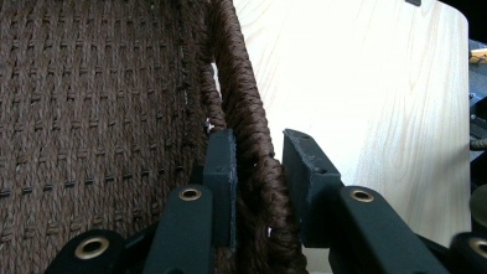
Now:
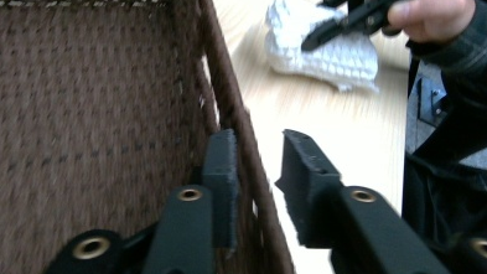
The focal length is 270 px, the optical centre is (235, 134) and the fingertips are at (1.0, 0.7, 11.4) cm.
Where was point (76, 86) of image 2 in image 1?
[53, 94]
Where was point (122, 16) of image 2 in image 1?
[117, 7]
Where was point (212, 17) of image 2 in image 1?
[226, 5]
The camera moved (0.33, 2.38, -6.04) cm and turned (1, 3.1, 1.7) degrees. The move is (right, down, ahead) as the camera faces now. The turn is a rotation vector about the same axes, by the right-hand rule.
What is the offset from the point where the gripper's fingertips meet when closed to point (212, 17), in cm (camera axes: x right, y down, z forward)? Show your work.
Same point in image 1: (226, 5)
Lens distortion: small
With the camera's turn undone = (226, 5) rotated by (-1, -3.1, -1.7) degrees = (208, 11)
Parallax in y = 11 − 17 = -6 px, too small to triangulate
Depth ≈ 17.2 cm
Right of the camera = (x − centre x) × depth / focal length = (212 − 235) × 17.2 / 270 = -1.5 cm
Down from the camera = (y − centre y) × depth / focal length = (17 − 134) × 17.2 / 270 = -7.5 cm
Offset = (right, down, depth) − fingertips = (-1.5, -7.5, 17.2) − (1.0, 0.7, 11.4) = (-2.5, -8.2, 5.8) cm
Between the fingers? no
